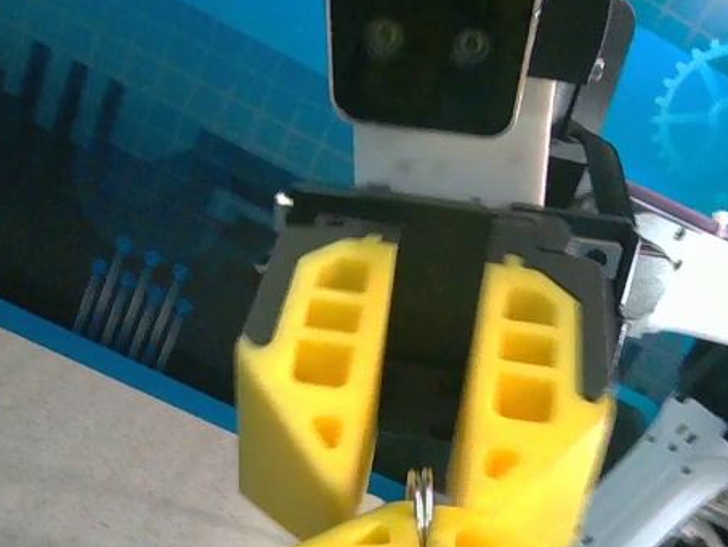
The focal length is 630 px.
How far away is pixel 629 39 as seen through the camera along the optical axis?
226mm

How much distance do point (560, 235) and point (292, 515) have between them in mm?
87

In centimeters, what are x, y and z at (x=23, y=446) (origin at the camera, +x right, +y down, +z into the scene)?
(-31.1, 15.9, 58.4)

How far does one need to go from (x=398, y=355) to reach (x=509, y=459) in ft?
0.226

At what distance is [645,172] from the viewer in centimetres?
66.4

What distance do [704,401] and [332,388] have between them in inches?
15.84

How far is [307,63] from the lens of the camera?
0.679m

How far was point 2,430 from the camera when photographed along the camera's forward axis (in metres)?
0.591

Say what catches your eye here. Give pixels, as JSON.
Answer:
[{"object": "keyring", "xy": [420, 502]}]

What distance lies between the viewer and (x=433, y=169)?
167 millimetres

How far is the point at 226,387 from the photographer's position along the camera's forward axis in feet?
2.593

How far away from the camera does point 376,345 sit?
116mm

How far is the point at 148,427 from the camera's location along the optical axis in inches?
26.80

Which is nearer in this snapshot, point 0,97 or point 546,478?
point 546,478

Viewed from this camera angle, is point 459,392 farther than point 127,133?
No

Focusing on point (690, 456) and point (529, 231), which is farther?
point (690, 456)

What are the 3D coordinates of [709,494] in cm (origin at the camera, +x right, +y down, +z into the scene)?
(24.1, 15.4, 40.7)

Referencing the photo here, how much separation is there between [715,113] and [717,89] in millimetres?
24
